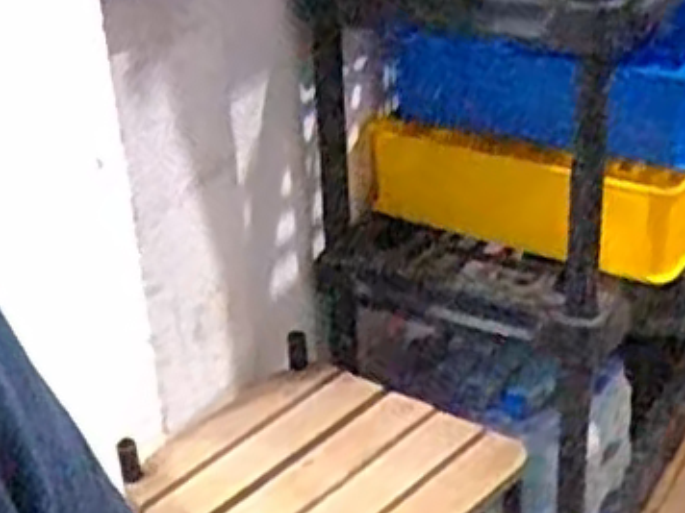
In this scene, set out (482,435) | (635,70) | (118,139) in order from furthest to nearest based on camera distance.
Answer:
(635,70)
(482,435)
(118,139)

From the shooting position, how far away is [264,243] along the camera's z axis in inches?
66.35

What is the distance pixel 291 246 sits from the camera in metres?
1.741

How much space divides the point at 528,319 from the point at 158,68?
640 mm

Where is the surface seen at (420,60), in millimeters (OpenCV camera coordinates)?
(105, -265, 1598)

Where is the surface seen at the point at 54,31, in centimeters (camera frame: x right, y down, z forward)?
(-31.1, -24.4, 124.8)

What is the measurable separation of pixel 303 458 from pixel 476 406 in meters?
0.446

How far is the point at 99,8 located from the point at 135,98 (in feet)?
0.377

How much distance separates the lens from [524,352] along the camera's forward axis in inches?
64.21

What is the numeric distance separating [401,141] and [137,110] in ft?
1.863

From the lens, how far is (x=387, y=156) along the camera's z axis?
1785mm

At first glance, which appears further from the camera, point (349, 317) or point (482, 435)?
point (349, 317)

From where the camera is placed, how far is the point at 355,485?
1.430m

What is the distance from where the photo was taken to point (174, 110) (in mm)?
1332

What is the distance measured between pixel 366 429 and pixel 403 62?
537 millimetres

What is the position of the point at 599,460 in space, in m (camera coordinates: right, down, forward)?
(0.394, 0.313, 1.879)

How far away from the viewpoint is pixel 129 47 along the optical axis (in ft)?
4.080

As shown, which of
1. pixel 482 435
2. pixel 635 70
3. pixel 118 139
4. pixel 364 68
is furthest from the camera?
pixel 364 68

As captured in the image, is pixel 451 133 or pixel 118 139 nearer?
pixel 118 139

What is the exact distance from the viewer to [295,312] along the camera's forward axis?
1.759 metres

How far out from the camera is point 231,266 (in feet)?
5.221

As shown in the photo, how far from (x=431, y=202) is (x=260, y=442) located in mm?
464

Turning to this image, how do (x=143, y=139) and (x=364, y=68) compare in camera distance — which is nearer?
(x=143, y=139)
